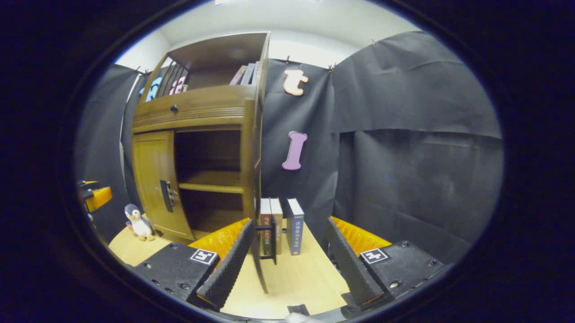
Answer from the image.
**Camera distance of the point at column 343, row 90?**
906 millimeters.

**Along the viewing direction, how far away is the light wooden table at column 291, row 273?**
407 millimeters.

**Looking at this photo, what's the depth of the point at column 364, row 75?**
665 millimeters.

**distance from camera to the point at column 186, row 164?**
684 millimeters.

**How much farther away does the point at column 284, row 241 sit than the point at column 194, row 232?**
172 millimeters.

